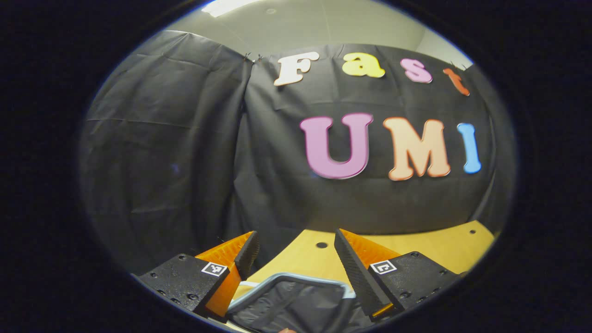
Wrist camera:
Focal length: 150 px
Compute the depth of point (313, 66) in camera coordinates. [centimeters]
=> 66.5 cm
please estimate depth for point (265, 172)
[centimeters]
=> 81.1 cm
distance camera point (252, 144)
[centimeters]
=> 83.2 cm
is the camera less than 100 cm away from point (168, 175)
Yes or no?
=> Yes
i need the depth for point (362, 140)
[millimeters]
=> 601 mm
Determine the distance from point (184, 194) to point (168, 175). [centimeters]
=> 14.2 cm
